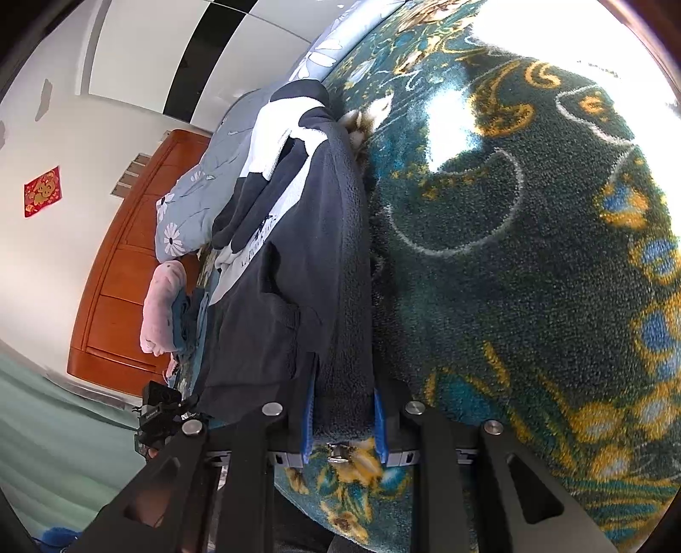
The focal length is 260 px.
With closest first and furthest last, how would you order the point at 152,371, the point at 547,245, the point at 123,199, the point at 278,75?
the point at 547,245 < the point at 152,371 < the point at 123,199 < the point at 278,75

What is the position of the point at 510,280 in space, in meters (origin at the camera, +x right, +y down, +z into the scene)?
(0.058, -0.004, 0.075)

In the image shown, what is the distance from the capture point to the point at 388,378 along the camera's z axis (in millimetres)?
95

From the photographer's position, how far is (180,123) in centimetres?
154.7

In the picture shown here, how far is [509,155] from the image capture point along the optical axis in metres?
0.079

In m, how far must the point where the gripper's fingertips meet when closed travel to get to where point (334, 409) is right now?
0.038

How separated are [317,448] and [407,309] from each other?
102 mm

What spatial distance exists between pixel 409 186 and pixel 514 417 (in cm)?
11.6

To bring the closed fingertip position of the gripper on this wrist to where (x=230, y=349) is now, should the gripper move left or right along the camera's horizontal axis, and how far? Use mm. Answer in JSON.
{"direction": "left", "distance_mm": 111}

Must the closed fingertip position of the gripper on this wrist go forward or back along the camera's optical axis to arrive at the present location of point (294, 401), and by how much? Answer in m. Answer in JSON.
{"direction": "back", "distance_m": 0.048}

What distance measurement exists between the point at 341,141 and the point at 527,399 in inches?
7.01

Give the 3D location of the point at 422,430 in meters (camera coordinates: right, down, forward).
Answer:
(0.024, 0.040, 0.064)

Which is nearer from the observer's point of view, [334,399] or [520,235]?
[520,235]

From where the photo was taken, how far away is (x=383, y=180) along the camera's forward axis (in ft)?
0.482

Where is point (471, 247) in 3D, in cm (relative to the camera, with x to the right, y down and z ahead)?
(5.1, -1.7, 9.0)

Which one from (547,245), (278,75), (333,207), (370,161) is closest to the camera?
(547,245)

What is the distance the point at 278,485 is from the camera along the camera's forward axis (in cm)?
16.7

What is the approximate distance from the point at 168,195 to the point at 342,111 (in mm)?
1196

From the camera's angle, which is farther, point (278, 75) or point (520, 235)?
point (278, 75)

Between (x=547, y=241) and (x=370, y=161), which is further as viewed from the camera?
(x=370, y=161)

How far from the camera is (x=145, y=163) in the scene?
129.9 cm

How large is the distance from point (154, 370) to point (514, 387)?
4.288 ft

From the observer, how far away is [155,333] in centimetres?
54.3

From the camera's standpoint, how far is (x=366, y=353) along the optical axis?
102 mm

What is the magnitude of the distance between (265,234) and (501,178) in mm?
273

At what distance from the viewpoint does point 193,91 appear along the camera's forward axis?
132.7 cm

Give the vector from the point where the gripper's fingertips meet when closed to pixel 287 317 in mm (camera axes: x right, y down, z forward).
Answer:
(-34, -21, 33)
